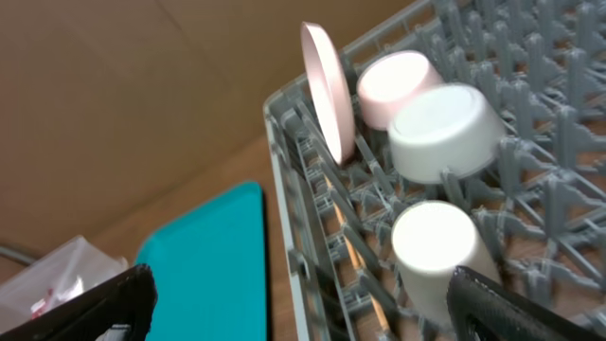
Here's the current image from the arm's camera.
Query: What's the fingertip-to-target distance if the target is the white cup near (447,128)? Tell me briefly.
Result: That's about 24.7 cm.
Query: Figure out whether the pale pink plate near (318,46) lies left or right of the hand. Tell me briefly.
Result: It's right for the pale pink plate near (318,46).
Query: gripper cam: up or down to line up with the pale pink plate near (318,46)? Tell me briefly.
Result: In the picture, up.
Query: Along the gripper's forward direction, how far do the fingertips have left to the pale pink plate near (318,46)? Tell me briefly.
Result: Roughly 28.2 cm ahead of the tips.
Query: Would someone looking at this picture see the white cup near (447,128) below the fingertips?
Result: No.
